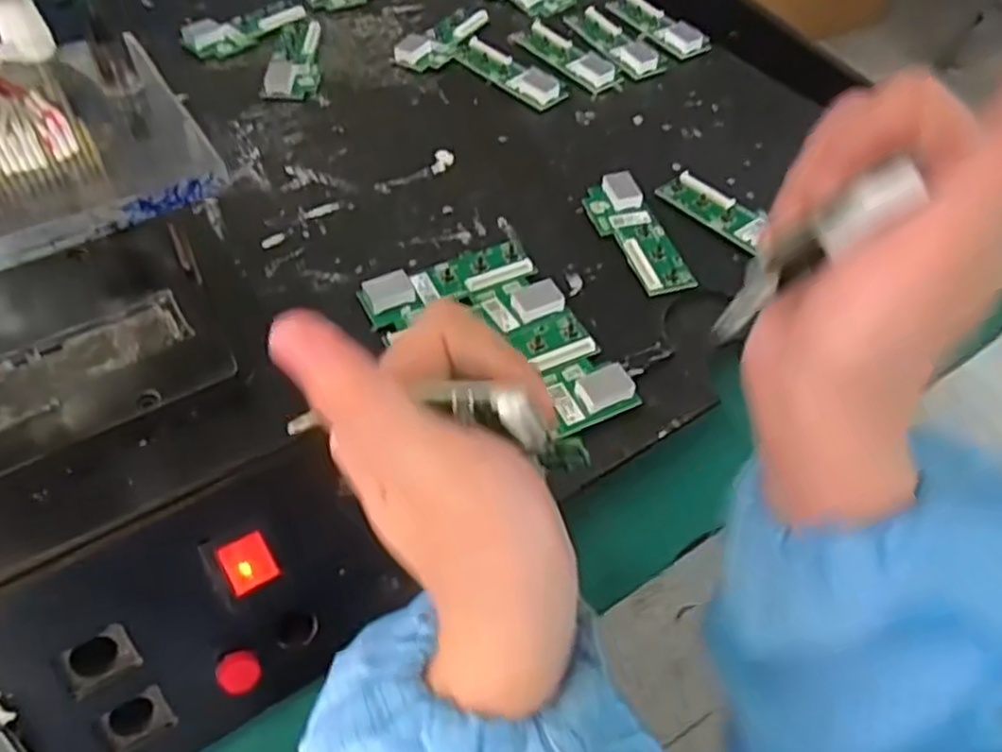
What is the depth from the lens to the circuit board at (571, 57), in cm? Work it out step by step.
Edge pixels: (527, 29), (615, 87)
Actual size across the view ≈ 8.3 cm
Size in the image = √((615 - 527)² + (87 - 29)²) = 105 px
Focal length ≈ 760 px
Depth = focal length · actual size / size in the image = 760 · 8.3 / 105 = 60.1 cm
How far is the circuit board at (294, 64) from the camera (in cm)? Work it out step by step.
Edge pixels: (291, 23), (291, 101)
Actual size across the view ≈ 5.9 cm
Size in the image = 101 - 23 = 78 px
Depth = focal length · actual size / size in the image = 760 · 5.9 / 78 = 57.5 cm
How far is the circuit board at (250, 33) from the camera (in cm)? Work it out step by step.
Edge pixels: (181, 45), (306, 15)
Actual size across the view ≈ 10.1 cm
Size in the image = √((306 - 181)² + (45 - 15)²) = 129 px
Depth = focal length · actual size / size in the image = 760 · 10.1 / 129 = 59.5 cm
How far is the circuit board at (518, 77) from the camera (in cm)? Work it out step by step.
Edge pixels: (463, 44), (561, 101)
Actual size across the view ≈ 8.6 cm
Size in the image = √((561 - 463)² + (101 - 44)²) = 113 px
Depth = focal length · actual size / size in the image = 760 · 8.6 / 113 = 57.8 cm
